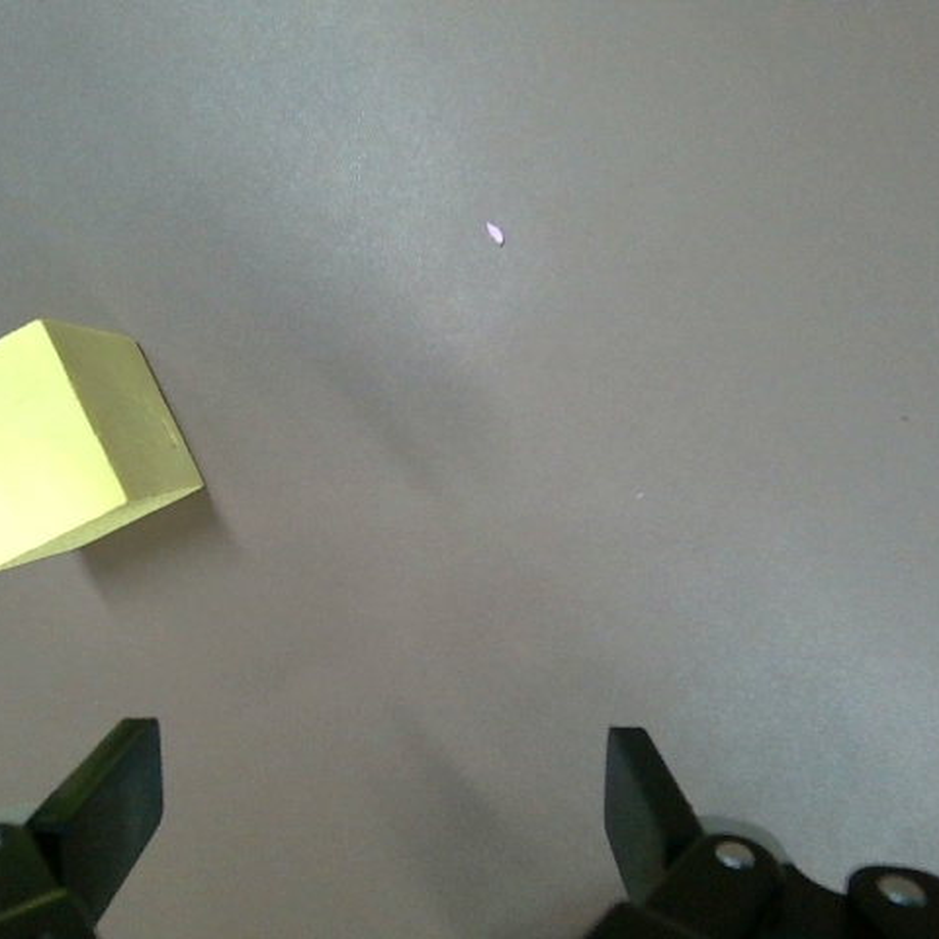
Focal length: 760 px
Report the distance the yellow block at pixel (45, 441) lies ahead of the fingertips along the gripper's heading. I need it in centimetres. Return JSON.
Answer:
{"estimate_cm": 7.6}
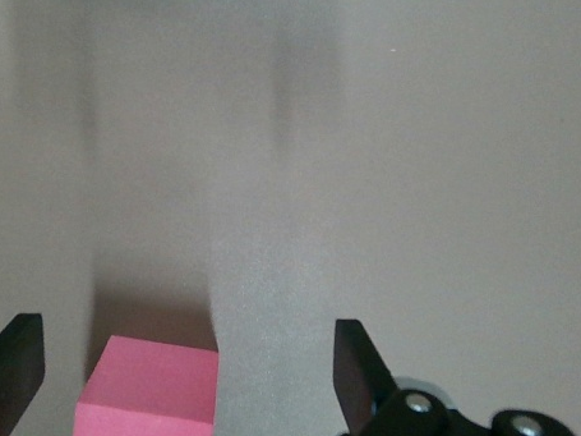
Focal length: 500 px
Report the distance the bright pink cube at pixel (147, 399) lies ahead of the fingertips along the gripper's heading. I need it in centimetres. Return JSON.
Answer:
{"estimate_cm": 5.1}
